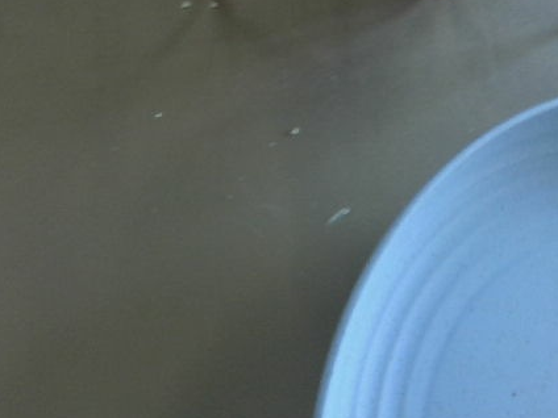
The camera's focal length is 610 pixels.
### Give me the range from the camera to point 470,380. Report lengths in centimeters. No need to be exact. Just the number.
20

### Give me the range from the camera to point 456,80. Report lengths in centimeters. No need to be exact. Just the number.
24

### Give me the range from the camera to point 141,49. Report lengths in centimeters. No need to be exact. Just the number.
21

